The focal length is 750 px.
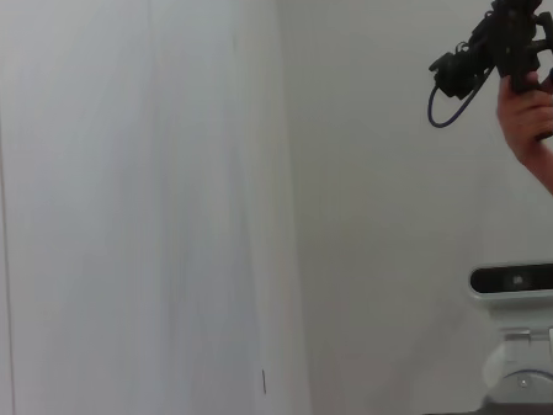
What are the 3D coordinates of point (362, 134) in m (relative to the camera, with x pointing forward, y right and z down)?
(1.641, 0.188, -0.159)

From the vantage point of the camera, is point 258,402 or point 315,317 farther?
point 315,317

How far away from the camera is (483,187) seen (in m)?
1.58

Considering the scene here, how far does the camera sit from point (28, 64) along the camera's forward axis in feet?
2.34

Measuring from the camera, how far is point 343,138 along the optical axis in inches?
65.01

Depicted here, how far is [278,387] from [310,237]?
38.2 cm

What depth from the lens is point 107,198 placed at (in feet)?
2.72

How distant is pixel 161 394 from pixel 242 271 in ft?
1.24

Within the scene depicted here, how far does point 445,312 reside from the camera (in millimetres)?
1573

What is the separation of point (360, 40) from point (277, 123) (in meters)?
0.27

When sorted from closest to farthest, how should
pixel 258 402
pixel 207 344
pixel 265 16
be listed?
pixel 207 344
pixel 258 402
pixel 265 16

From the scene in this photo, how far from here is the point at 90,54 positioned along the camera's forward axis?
2.736 feet

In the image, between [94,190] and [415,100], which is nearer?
[94,190]

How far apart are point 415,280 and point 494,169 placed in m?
0.28

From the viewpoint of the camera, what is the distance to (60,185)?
74.3 centimetres

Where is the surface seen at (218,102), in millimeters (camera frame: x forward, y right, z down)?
(1238, -96, -174)

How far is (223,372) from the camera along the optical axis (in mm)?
1118
